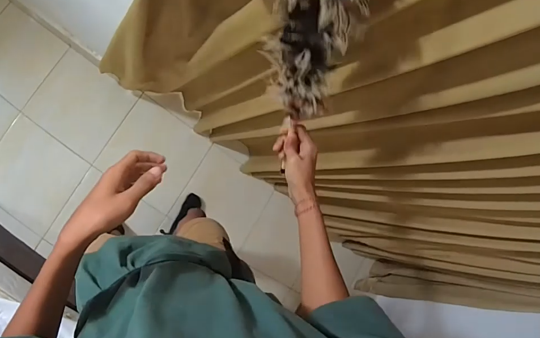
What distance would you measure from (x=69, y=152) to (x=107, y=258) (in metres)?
0.92

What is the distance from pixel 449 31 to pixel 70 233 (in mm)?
570

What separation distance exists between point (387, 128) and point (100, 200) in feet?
2.00

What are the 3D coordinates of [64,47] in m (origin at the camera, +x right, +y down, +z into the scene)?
(-0.892, -0.523, 1.264)

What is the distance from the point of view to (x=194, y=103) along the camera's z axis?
1.45 m

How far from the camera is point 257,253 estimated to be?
156.9 cm

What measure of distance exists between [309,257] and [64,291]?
0.37m

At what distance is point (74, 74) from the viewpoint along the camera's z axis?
1285 millimetres

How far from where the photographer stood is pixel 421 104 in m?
0.60

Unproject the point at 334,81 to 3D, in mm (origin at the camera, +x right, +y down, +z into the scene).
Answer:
(129, -163, 653)

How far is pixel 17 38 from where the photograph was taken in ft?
3.83

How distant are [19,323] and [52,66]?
1295 mm

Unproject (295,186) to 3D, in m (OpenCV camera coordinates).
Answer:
(0.046, 0.031, 0.611)

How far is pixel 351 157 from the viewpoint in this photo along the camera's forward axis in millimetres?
922

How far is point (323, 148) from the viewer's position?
93.3 centimetres

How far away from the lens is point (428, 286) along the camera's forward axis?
5.344ft

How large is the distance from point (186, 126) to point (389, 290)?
158.1cm

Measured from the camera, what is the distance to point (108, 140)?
1368 mm
